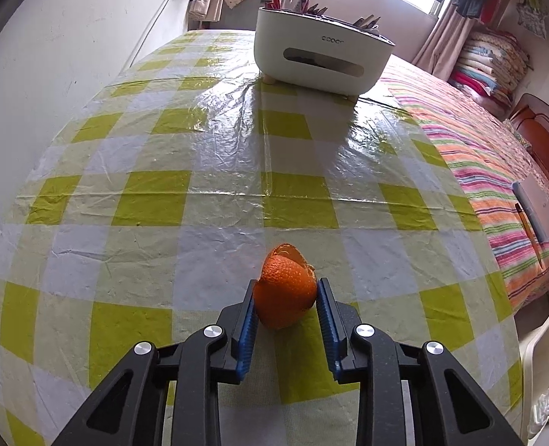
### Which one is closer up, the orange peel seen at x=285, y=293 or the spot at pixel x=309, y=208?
The nearer one is the orange peel seen at x=285, y=293.

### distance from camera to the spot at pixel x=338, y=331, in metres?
It's about 0.077 m away.

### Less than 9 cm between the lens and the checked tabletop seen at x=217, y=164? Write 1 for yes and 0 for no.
0

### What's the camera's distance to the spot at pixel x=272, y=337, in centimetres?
Around 11.9 cm.

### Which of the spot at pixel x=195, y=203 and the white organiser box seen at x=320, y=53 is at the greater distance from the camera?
The white organiser box seen at x=320, y=53 sits farther back.

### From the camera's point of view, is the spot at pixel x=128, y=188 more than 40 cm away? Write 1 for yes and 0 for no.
0

